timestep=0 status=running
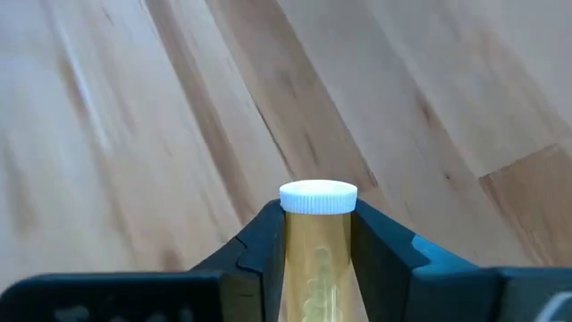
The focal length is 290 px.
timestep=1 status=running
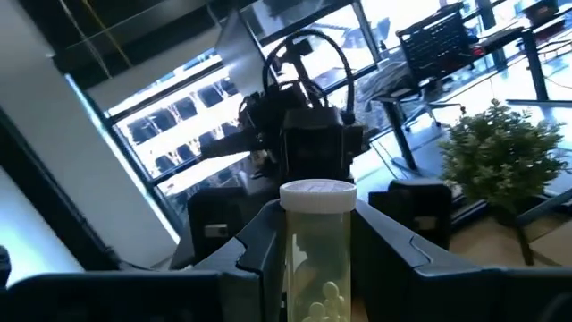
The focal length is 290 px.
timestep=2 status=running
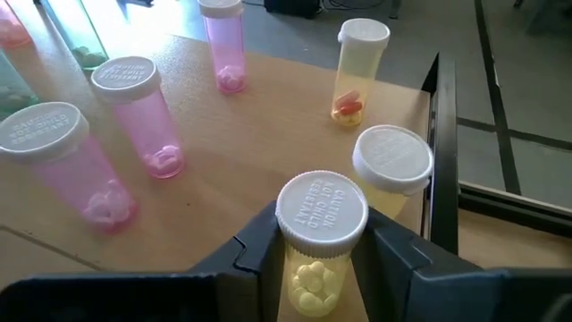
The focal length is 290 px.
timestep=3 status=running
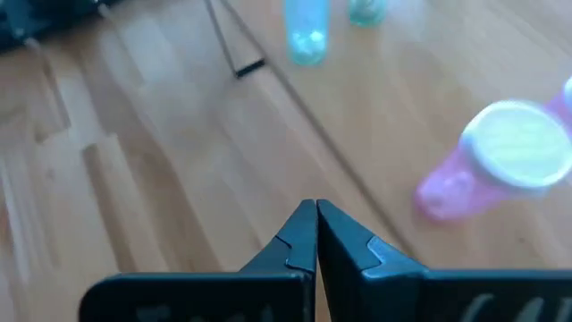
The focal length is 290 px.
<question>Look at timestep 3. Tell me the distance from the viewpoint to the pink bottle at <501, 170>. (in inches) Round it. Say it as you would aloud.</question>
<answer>three inches</answer>
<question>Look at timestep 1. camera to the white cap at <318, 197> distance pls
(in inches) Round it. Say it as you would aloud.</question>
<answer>four inches</answer>
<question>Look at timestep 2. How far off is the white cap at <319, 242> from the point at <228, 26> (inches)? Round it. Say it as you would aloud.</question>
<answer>six inches</answer>
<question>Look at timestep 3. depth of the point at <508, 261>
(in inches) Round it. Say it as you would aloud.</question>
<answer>five inches</answer>
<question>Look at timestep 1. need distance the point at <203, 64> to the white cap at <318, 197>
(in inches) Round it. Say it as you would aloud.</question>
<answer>one hundred twenty-seven inches</answer>
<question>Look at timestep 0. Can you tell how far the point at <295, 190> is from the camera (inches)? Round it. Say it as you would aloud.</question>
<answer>four inches</answer>
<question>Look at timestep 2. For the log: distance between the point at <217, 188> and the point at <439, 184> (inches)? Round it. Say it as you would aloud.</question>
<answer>four inches</answer>
